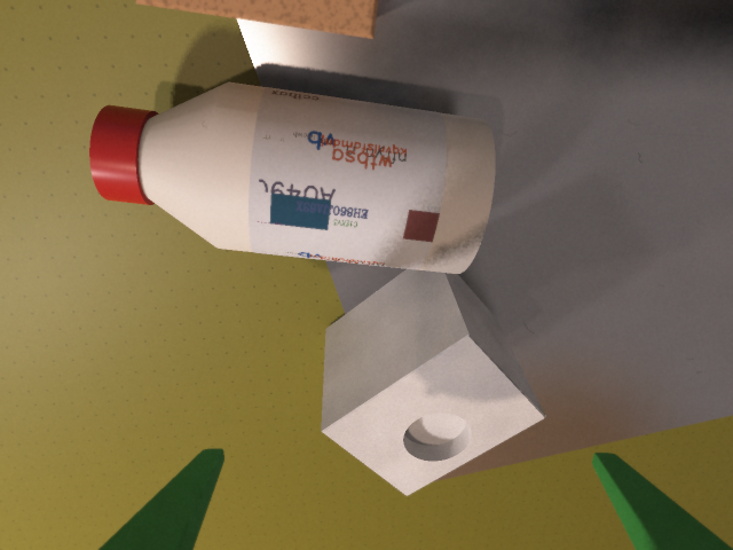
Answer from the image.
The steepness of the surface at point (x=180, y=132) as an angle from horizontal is 50°.
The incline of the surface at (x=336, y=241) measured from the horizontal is 23°.
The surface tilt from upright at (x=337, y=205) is 87°.
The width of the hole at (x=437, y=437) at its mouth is 1.0 inches.
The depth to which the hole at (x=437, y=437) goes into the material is 0.3 inches.
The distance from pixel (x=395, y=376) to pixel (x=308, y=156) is 3.1 inches.
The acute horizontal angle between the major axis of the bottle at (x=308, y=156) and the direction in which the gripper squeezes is 8°.
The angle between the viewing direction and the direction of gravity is 30°.
